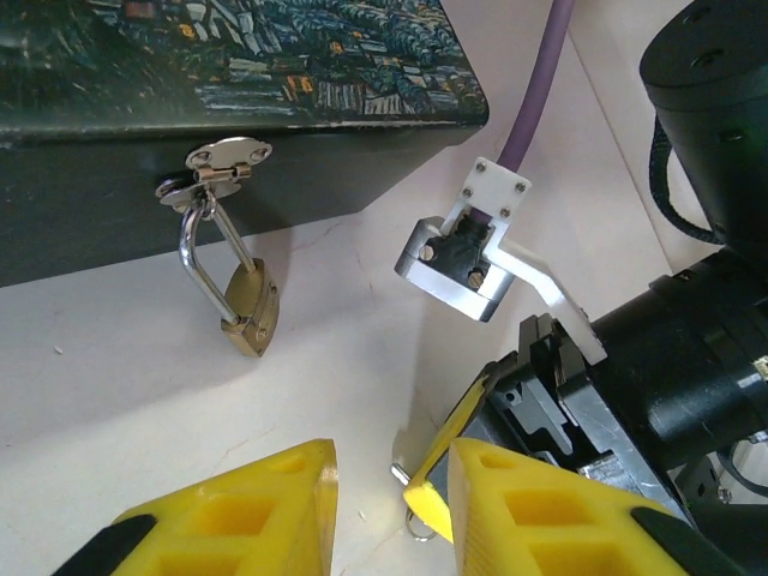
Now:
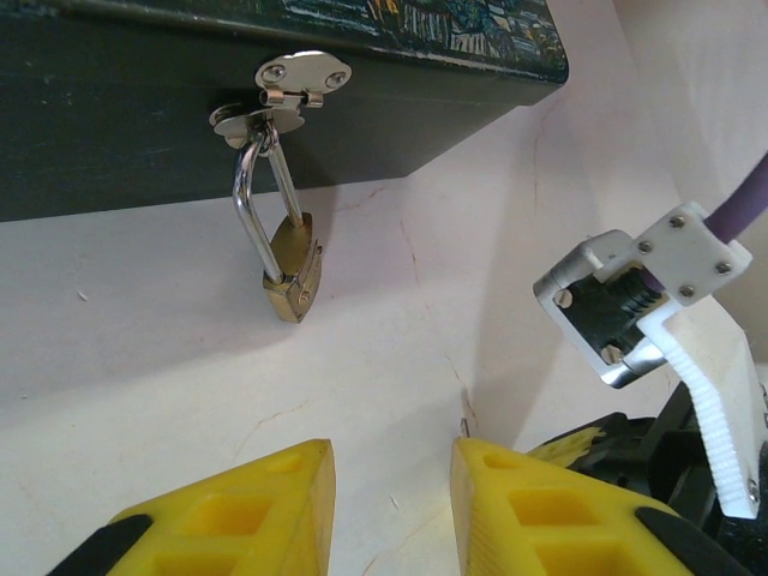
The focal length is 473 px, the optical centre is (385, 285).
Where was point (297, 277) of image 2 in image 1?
[251, 318]
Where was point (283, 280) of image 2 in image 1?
[239, 321]
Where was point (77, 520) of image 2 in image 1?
[60, 551]
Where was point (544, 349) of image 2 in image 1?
hidden
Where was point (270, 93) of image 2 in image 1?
[202, 172]
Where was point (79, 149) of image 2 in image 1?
[44, 229]
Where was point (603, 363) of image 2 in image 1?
moved
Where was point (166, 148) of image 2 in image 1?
[121, 219]
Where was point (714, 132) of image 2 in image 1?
hidden
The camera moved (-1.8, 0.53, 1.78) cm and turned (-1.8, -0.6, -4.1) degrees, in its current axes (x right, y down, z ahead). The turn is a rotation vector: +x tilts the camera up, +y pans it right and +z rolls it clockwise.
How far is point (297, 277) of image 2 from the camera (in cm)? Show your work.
Match in image 1: (251, 318)
Lens distortion: small
Without the rotation = (251, 318) rotated by (1.8, 0.6, 4.1) degrees = (255, 294)
Shift in x = 255 - 297 = -42 px
Pixels from centre = 255 - 385 = -130 px
Depth = (focal length × move right - pixels from centre × move ahead) / shift = (473 × (-1.8) - (-130) × 1.78) / (-42) = (-851.4 - (-231.4)) / (-42) = -620 / (-42) = 14.8 cm
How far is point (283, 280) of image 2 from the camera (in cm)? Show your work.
Match in image 1: (239, 321)
Lens distortion: small
Without the rotation = (239, 321) rotated by (1.8, 0.6, 4.1) degrees = (243, 296)
Shift in x = 243 - 283 = -40 px
Pixels from centre = 243 - 385 = -142 px
Depth = (focal length × move right - pixels from centre × move ahead) / shift = (473 × (-1.8) - (-142) × 1.78) / (-40) = (-851.4 - (-252.76)) / (-40) = -598.64 / (-40) = 15.0 cm
